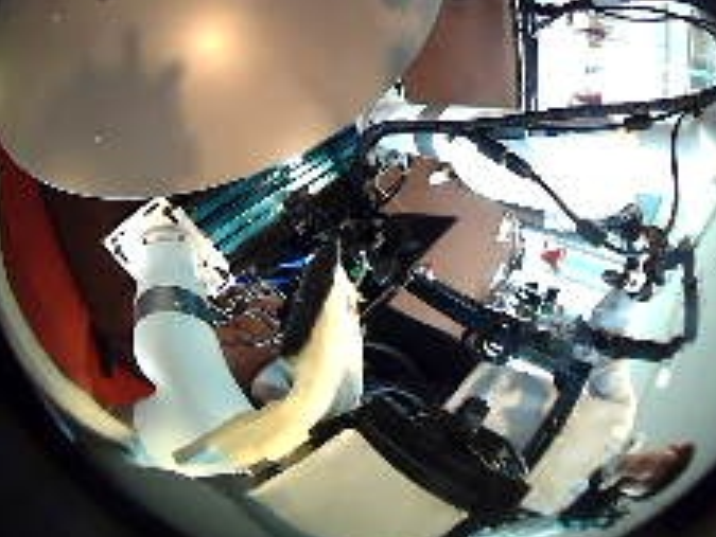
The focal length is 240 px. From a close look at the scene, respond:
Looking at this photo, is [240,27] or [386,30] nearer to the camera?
[240,27]

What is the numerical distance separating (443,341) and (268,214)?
631 millimetres

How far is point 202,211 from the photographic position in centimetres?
33.1

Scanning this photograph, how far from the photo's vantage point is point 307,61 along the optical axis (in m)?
0.22

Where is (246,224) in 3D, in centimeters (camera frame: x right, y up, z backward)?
(-18.3, 6.0, -38.9)

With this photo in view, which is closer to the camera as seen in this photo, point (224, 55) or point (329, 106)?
point (224, 55)

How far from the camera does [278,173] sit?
36.8cm

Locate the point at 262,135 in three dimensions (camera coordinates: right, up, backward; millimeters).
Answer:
(-123, 147, -255)

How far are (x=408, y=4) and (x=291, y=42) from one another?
230 millimetres

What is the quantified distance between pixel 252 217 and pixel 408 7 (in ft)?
1.46

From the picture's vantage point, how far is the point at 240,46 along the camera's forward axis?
0.573 feet

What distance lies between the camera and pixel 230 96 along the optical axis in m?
0.21

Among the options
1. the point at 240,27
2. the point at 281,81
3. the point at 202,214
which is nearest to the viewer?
the point at 240,27

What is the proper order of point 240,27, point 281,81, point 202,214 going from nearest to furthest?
point 240,27, point 281,81, point 202,214

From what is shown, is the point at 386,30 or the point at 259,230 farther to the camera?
the point at 259,230

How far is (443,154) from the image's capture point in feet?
1.01

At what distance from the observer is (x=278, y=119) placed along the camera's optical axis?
25.3 centimetres

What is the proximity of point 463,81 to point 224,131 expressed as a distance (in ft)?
6.51

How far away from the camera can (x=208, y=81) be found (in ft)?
0.61

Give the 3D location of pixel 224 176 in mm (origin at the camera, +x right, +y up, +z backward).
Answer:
(-163, 93, -262)

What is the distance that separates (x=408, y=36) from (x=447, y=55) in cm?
151.0

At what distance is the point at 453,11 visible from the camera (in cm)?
92.9

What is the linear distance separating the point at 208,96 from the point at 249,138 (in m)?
0.07
